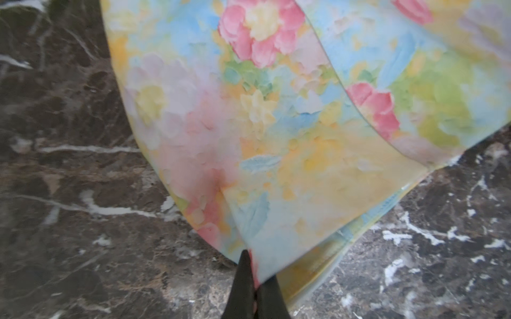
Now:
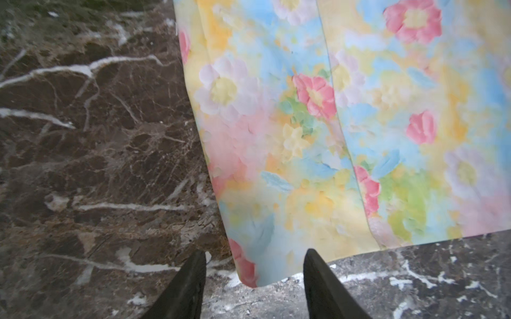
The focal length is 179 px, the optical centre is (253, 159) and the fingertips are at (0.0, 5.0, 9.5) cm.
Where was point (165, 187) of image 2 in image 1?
[124, 128]
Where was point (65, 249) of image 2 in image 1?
[32, 190]
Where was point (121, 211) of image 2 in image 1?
[82, 154]
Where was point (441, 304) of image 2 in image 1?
[448, 264]
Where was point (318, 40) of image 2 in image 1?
out of view
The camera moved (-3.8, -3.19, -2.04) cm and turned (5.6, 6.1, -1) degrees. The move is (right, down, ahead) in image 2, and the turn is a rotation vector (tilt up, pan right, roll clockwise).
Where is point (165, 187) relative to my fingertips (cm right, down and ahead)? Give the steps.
In image 1: (124, 128)
Lens distortion: small
Corrected for the turn = (124, 128) rotated by (-5.6, -6.1, 1) degrees = (95, 141)
Disparity in x = 95 - 165 = -70 px
Pixels from centre = 95 - 253 = -158 px
Depth = (focal length × move right - pixels from centre × move ahead) / disparity = (179 × (-3.8) - (-158) × (-2.04)) / (-70) = (-680.2 - 322.32) / (-70) = -1002.52 / (-70) = 14.3 cm
Right of the camera = (x - centre x) × depth / focal length = (165 - 253) × 14.3 / 179 = -7.0 cm
Down from the camera = (y - centre y) × depth / focal length = (187 - 159) × 14.3 / 179 = 2.2 cm
From the fingertips = (right, down, depth) - fingertips = (-7.0, 2.2, 14.3) - (0.0, 5.0, 9.5) = (-7.0, -2.8, 4.8) cm
Would the fingertips close on that exact spot? no
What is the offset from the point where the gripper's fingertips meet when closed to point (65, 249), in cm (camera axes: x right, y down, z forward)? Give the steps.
In image 1: (32, 190)
Lens distortion: small
Corrected for the turn = (32, 190) rotated by (-5.6, -6.1, 1) degrees = (-31, 210)
Disparity in x = -31 - 65 = -96 px
Pixels from centre = -31 - 253 = -284 px
Depth = (focal length × move right - pixels from centre × move ahead) / disparity = (179 × (-3.8) - (-284) × (-2.04)) / (-96) = (-680.2 - 579.36) / (-96) = -1259.56 / (-96) = 13.1 cm
Right of the camera ≈ -13.8 cm
Down from the camera ≈ 6.2 cm
From the fingertips = (right, down, depth) - fingertips = (-13.8, 6.2, 13.1) - (0.0, 5.0, 9.5) = (-13.8, 1.2, 3.6) cm
Would the fingertips close on that exact spot? no
